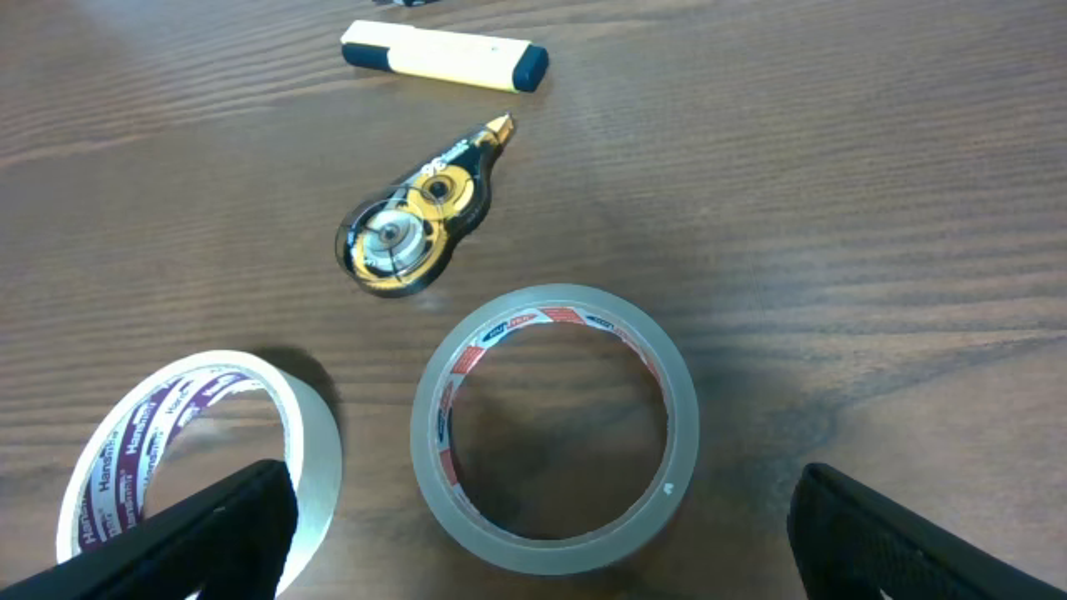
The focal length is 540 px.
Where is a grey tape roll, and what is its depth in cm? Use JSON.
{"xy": [579, 305], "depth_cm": 19.0}
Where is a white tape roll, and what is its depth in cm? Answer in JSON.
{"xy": [102, 509], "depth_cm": 19.0}
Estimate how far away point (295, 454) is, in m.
0.177
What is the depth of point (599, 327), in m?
0.195
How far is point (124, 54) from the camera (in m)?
0.366
